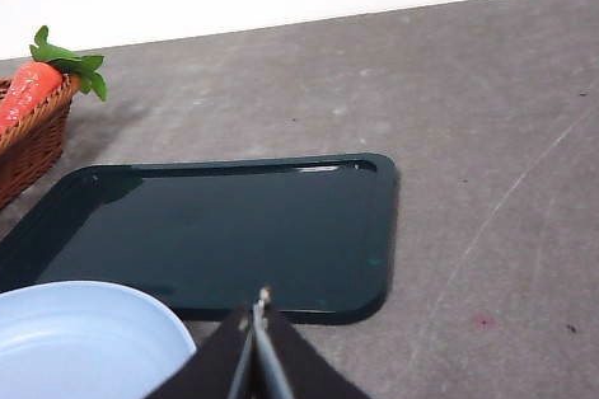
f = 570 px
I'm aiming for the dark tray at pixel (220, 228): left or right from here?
The dark tray at pixel (220, 228)? left.
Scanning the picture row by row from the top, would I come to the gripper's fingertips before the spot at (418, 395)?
Yes.
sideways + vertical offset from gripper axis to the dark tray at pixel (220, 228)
Move 1 inch to the left and 3 inches down.
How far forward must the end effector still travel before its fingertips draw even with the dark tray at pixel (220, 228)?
9 inches more.
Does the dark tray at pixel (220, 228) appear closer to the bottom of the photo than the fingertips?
No.
